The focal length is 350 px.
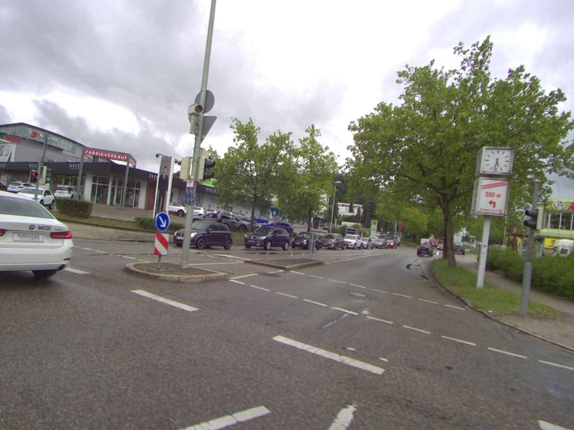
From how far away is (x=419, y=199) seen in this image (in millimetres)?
32733

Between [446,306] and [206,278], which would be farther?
[446,306]

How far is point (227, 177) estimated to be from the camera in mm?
28722

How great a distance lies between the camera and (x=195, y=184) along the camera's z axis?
29.0 ft

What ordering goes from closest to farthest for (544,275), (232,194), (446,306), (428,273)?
1. (446,306)
2. (544,275)
3. (428,273)
4. (232,194)

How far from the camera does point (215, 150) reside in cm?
2926

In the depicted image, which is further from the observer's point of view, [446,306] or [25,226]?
[446,306]

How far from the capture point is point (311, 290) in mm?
9278

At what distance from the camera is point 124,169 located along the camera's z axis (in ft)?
127

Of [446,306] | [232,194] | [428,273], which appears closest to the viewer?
[446,306]

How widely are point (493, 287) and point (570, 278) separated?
8.51ft

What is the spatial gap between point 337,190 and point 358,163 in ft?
64.6

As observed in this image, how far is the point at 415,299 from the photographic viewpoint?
10626 millimetres

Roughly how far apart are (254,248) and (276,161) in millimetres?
8821

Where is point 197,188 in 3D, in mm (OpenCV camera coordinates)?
(-2299, -661, 8934)

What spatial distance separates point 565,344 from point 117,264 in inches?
400

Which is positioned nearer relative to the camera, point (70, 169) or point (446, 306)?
point (446, 306)

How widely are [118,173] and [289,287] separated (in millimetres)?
34482

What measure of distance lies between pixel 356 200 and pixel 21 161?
59.1 metres

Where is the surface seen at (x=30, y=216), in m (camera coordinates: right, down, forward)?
(-4.04, 0.03, 5.36)

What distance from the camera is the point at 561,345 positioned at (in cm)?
734

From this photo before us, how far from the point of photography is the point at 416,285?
1442 centimetres

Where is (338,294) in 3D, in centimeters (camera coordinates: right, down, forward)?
(135, 203, 947)
